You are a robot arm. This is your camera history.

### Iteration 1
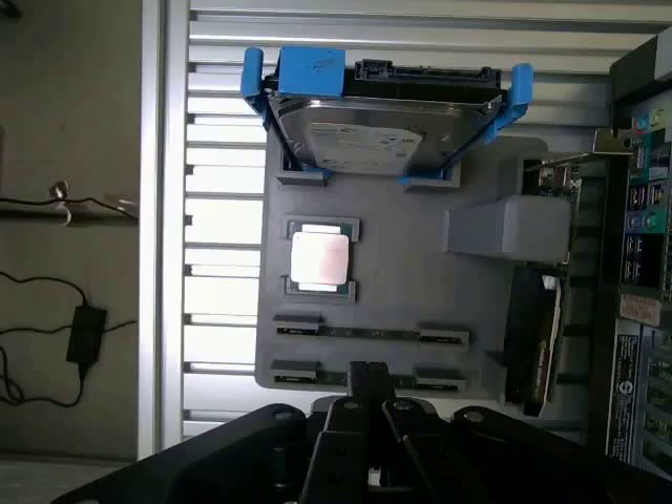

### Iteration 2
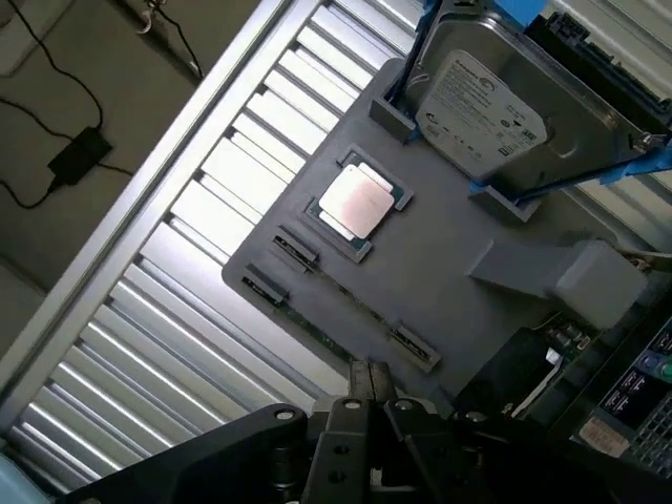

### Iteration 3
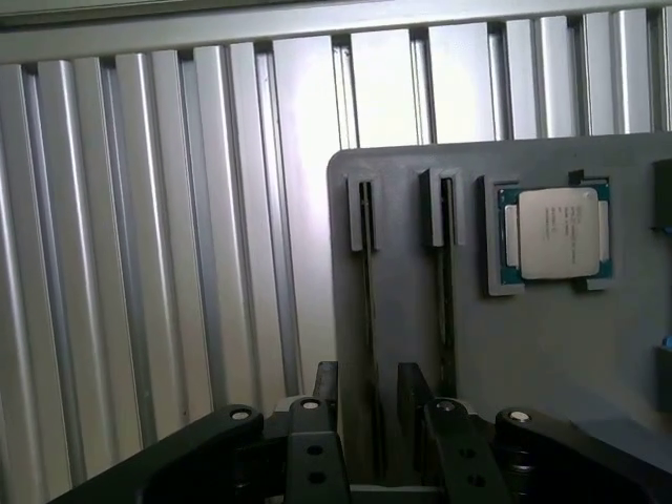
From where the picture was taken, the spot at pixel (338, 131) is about 21 cm away.
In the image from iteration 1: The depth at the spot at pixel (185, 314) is 34 cm.
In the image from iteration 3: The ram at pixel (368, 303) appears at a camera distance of 21 cm.
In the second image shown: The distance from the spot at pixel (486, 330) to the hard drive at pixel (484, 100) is 17 cm.
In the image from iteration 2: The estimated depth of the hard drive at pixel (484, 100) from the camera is 20 cm.
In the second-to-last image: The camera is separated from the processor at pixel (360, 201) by 29 cm.
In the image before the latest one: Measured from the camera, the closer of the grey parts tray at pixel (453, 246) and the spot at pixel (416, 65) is the spot at pixel (416, 65).
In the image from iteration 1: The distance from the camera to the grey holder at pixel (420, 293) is 32 cm.
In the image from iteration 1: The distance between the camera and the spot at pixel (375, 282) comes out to 32 cm.
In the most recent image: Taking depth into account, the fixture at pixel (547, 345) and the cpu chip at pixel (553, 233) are 6 cm apart.
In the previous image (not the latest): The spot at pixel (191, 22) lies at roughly 113 cm from the camera.
